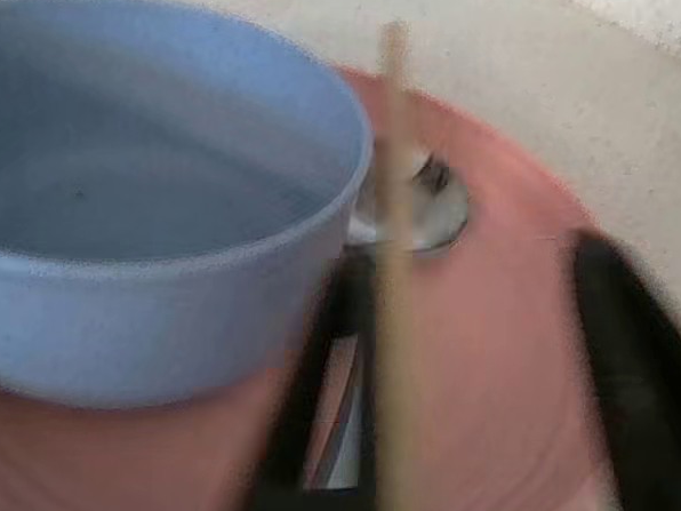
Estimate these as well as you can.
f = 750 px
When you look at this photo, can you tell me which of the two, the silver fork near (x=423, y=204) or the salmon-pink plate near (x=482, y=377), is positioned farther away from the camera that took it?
The silver fork.
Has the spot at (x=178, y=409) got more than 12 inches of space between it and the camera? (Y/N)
N.
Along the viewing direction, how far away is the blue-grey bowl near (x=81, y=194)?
8.7 inches.
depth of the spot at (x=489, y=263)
9.1 inches.
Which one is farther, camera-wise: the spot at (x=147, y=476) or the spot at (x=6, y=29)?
The spot at (x=6, y=29).
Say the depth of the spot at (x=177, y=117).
9.0 inches.
